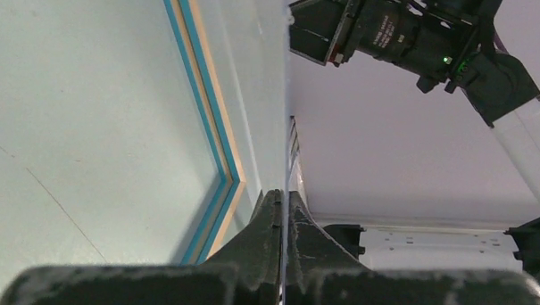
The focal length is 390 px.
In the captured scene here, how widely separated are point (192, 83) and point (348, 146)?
48.6cm

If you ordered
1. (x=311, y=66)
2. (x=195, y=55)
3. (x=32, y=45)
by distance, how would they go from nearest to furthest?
(x=32, y=45) → (x=195, y=55) → (x=311, y=66)

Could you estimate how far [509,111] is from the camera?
1.257 ft

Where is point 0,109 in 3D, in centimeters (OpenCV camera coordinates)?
(-13.2, -2.1, 19.3)

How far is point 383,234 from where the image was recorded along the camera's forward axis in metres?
0.520

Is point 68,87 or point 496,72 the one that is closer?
point 68,87

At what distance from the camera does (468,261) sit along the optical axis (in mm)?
457

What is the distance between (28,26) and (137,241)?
0.164 meters

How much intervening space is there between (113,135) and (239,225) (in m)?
0.251

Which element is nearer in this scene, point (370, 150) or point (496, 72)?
point (496, 72)

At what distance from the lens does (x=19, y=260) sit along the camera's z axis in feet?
0.666

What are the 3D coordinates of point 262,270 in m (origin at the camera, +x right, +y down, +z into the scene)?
(-0.001, 0.022, 0.073)

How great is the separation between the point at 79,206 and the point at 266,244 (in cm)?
19.1

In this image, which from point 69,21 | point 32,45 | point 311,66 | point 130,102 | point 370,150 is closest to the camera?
point 32,45

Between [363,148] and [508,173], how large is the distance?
29.8cm

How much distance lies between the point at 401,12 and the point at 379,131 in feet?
1.342

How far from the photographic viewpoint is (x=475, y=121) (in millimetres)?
704

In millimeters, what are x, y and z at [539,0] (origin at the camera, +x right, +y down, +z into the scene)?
(402, -227, 547)

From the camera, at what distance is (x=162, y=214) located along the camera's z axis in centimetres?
33.1

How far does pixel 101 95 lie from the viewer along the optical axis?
0.260m

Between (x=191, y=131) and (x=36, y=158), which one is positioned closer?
(x=36, y=158)

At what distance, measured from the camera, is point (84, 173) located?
0.808 feet

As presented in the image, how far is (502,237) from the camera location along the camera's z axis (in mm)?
470
